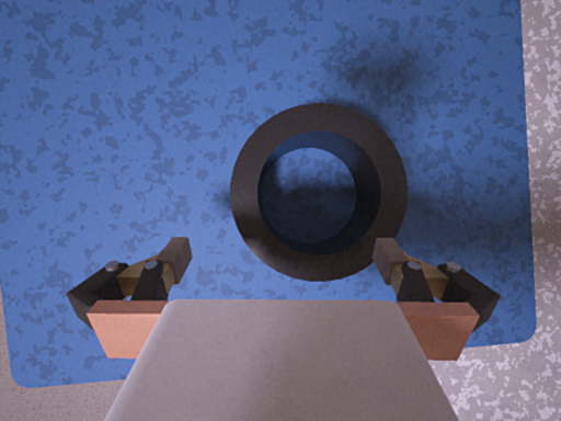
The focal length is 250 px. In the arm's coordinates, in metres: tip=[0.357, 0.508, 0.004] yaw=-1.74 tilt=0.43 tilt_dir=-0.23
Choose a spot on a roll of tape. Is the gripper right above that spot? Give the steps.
Roll of tape: pixel (365, 169)
Going straight down, the gripper lands at: (279, 229)
Error right in the image ≈ 0.058 m
Error up in the image ≈ 0.044 m
Image right, in the arm's axes = (cos(yaw), sin(yaw)) = (cos(-1.74), sin(-1.74)) = (-0.168, -0.986)
Image up, in the arm's axes = (-sin(yaw), cos(yaw)) = (0.986, -0.168)
Move = error right × image right + error up × image up = 0.058 × (-0.168, -0.986) + 0.044 × (0.986, -0.168) = (0.034, -0.065) m
Goal = tip + move = (0.357, 0.508) + (0.034, -0.065) = (0.391, 0.443) m
Distance to move = √(0.034² + (-0.065)²) = 0.073 m
Lined up (within 0.02 m)? 0.073 ≥ 0.02, so no
